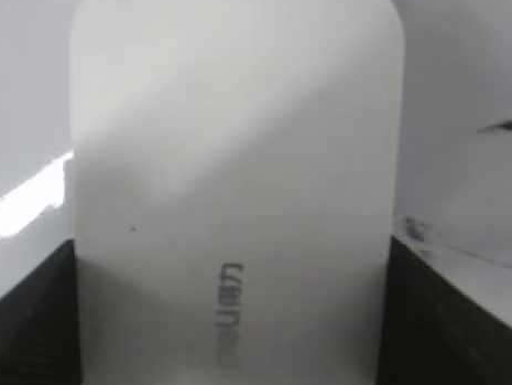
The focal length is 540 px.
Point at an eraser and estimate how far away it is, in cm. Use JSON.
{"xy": [235, 201], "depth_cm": 10.2}
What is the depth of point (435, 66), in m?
0.137
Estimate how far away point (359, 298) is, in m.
0.104
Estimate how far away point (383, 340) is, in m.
0.106
